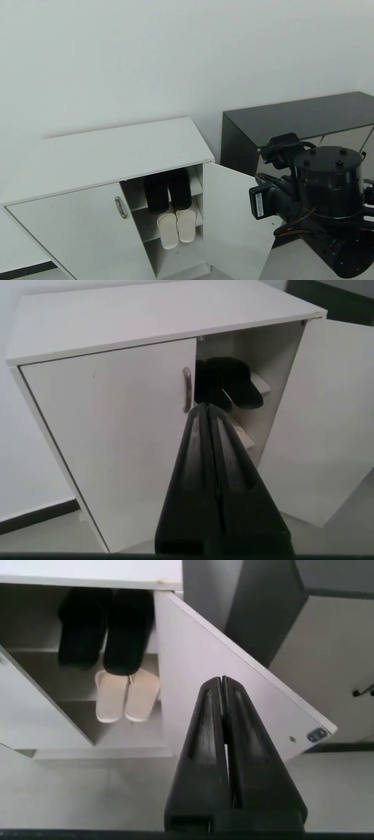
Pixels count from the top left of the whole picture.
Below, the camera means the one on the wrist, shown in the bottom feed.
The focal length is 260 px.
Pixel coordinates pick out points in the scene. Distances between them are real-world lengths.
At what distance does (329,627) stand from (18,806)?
44.94 inches

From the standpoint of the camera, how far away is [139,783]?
1015mm

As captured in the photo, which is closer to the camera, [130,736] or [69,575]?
[69,575]

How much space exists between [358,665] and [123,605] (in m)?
0.499

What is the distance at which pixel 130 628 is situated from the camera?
1.775 ft

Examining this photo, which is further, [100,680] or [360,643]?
[100,680]

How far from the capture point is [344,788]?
3.489 ft

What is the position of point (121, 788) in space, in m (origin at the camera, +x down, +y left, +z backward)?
(0.344, 0.252, -1.005)

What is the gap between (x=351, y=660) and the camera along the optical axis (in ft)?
1.557

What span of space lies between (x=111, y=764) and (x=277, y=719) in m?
0.867

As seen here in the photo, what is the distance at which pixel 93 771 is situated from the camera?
3.352ft

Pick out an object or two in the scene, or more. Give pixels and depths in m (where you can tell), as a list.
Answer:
- black slippers (109, 624)
- open door (181, 652): 0.399 m

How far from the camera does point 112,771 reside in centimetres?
102.4

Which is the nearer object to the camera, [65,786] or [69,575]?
[69,575]

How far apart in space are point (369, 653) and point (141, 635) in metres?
0.448

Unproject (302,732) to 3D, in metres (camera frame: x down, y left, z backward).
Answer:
(0.038, -0.132, -0.284)

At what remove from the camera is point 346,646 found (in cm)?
43.7

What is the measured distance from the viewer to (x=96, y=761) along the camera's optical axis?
103.3cm
